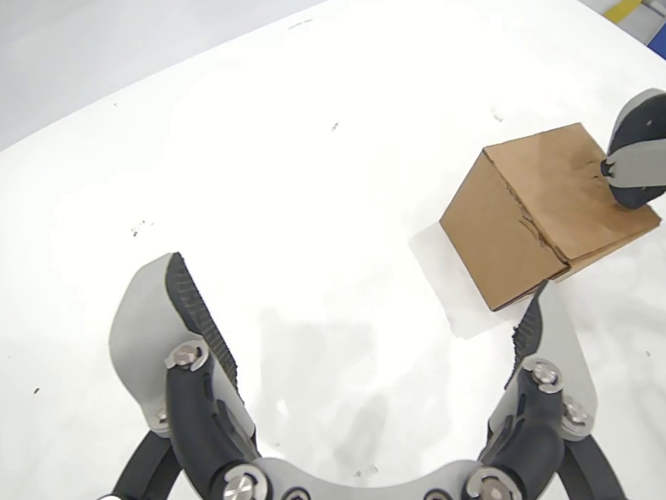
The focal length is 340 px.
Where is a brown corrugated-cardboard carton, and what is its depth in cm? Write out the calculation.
Position in the image: (532, 214)
Edge pixels: (506, 142), (576, 269)
Apparent size = √((576 - 506)² + (269 - 142)²) = 145 px
Actual size ≈ 8.3 cm
Depth = focal length · actual size / apparent size = 340 · 8.3 / 145 = 19.5 cm
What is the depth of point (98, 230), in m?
0.223
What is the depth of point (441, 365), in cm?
21.8
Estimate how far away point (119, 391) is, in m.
0.186
